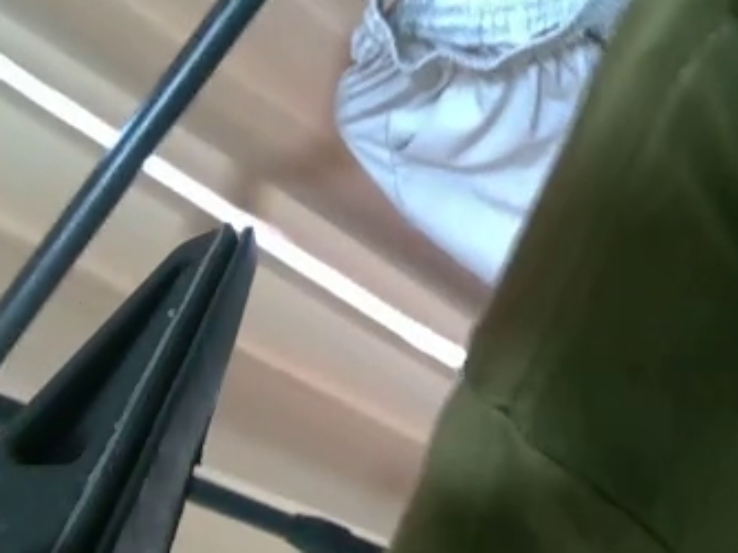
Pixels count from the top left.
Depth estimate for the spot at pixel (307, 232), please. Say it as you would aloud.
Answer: Sixty-nine centimetres.
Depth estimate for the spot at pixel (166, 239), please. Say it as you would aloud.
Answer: Sixty-seven centimetres.
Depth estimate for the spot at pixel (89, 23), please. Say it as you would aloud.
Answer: Sixty centimetres.
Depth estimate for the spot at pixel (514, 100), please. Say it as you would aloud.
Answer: Fifty-five centimetres.
